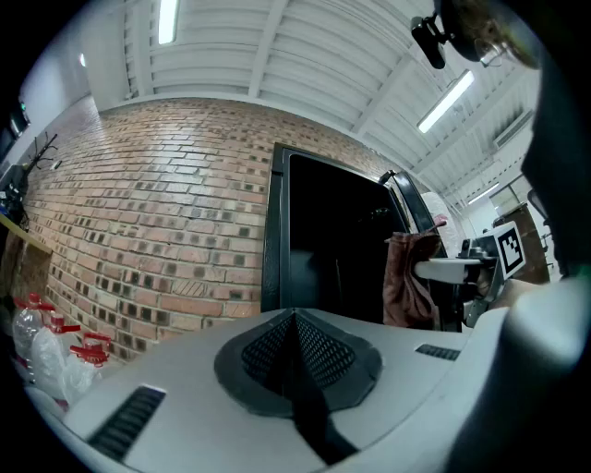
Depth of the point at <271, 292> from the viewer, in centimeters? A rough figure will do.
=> 15
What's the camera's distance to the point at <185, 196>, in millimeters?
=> 515
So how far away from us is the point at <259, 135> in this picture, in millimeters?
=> 854
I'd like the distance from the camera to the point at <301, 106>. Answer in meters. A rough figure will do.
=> 1.43
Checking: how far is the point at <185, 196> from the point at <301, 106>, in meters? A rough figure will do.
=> 1.83
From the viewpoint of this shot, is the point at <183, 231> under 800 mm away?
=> yep
